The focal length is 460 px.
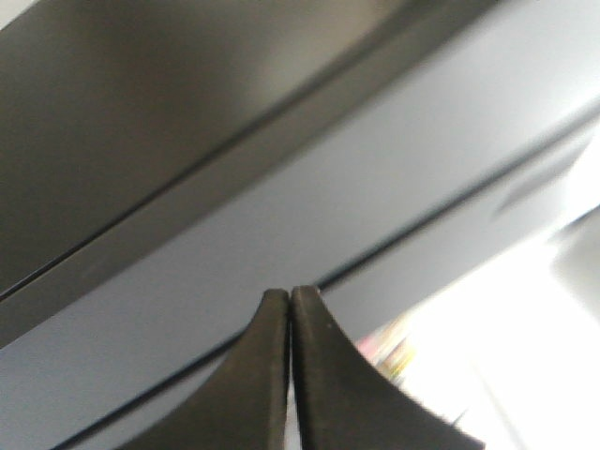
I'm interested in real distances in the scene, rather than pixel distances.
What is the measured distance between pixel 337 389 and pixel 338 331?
0.071 feet

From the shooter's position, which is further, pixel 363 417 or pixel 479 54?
pixel 479 54

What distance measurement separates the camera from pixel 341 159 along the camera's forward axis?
0.241 metres

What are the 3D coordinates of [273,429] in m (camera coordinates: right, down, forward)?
(-0.002, 0.029, 0.062)

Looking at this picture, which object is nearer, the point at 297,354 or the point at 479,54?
the point at 297,354

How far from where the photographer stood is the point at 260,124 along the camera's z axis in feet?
0.808

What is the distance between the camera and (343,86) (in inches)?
8.98

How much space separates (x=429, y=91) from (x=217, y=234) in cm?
13.1

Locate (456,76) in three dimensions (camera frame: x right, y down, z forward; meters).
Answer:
(0.085, -0.066, 0.234)

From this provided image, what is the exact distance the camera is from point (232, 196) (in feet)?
0.765

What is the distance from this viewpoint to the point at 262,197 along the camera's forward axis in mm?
238

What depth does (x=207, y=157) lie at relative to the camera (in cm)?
24.8

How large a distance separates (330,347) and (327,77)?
0.586 ft

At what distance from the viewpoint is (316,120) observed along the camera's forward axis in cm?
22.9

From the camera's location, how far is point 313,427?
6.3cm

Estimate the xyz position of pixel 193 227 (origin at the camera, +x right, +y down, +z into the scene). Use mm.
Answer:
(-47, 10, 235)

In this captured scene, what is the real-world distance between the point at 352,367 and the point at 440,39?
7.30 inches

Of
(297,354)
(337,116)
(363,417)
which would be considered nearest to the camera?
(363,417)

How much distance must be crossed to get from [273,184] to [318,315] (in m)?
0.140

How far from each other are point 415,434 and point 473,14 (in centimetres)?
21.0

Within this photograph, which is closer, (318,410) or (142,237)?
(318,410)

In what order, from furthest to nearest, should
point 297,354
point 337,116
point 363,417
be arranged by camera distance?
point 337,116, point 297,354, point 363,417

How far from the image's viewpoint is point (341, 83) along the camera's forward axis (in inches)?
9.03
